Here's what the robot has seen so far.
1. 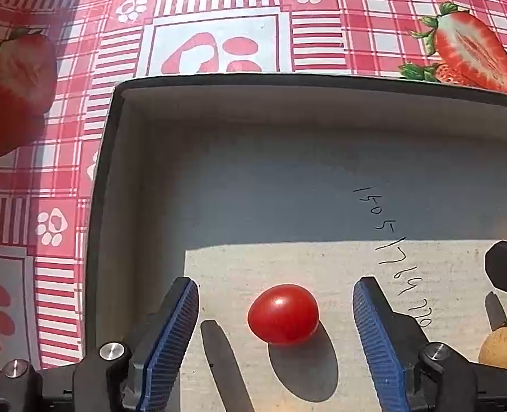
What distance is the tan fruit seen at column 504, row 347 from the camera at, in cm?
9.9
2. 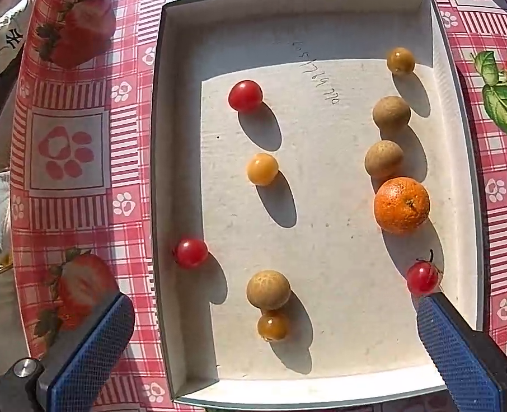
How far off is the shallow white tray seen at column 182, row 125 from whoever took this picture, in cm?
24.6
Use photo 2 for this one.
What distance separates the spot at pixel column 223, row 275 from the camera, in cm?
23.4
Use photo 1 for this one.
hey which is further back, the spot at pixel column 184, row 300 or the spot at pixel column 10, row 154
spot at pixel column 10, row 154
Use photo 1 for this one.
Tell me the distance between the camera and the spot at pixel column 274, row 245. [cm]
13.1
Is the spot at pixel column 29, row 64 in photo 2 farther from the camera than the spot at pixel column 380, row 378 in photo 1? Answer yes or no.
yes
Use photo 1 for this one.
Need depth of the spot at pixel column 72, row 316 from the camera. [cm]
13.8
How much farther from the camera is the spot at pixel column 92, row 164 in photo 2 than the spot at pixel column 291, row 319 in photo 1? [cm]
14.4
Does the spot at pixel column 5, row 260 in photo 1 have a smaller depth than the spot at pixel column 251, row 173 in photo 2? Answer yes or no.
yes
